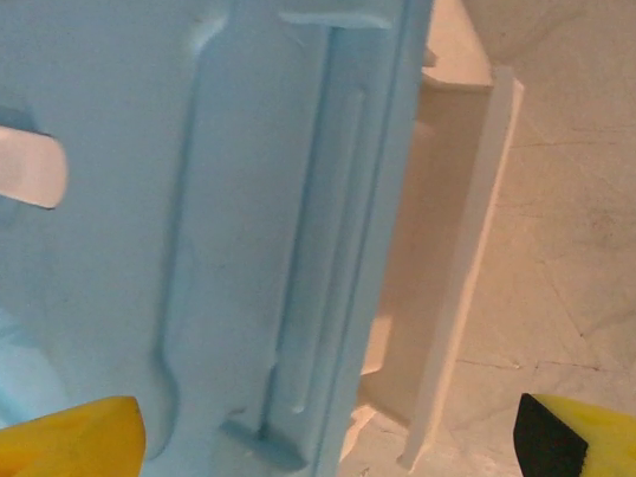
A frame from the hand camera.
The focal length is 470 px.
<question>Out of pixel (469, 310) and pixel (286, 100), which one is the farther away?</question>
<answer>pixel (469, 310)</answer>
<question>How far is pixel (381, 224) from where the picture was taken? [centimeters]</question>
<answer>10.1</answer>
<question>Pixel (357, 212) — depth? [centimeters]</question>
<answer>9.7</answer>
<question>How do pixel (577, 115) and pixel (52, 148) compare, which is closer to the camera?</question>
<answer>pixel (52, 148)</answer>
